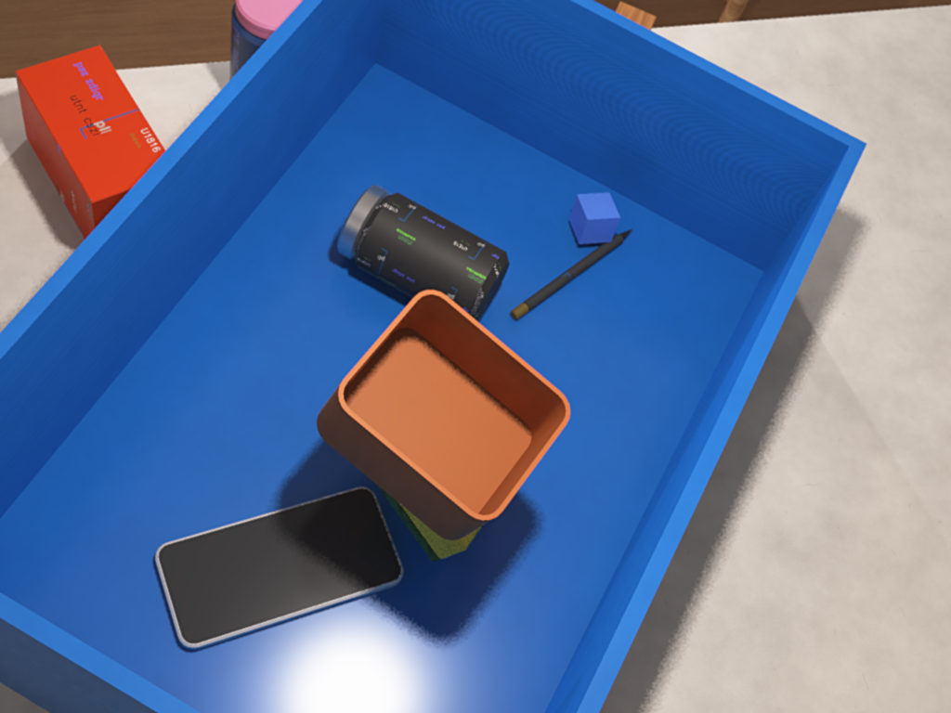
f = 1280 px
The phone at (277, 567) and the block at (593, 218) differ in depth, and the closer of them is the phone.
The bin at (444, 417) and the spot at (620, 265) differ in depth, and the closer of them is the bin at (444, 417).
The spot at (42, 47) and the spot at (753, 200) differ in depth, and the closer of them is the spot at (753, 200).
The spot at (667, 259) and the spot at (667, 587) differ in depth, and the closer of them is the spot at (667, 587).
The box at (86, 132) and the spot at (14, 410) differ in depth, and the closer of them is the spot at (14, 410).
The camera is separated from the spot at (507, 338) by 100.0cm.
